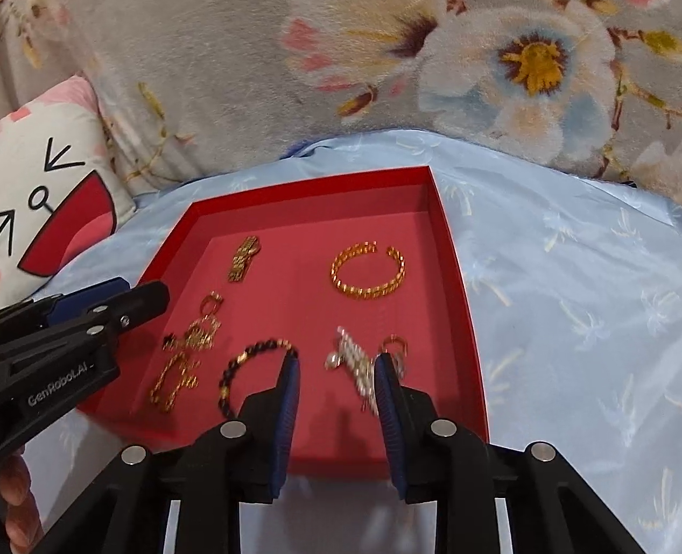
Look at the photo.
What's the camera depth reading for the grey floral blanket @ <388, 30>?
25.4cm
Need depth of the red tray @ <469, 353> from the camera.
15.5cm
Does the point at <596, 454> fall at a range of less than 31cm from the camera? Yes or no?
yes
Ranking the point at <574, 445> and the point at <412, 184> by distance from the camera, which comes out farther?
the point at <412, 184>
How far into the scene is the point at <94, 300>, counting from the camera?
14.9cm
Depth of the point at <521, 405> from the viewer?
17.6cm
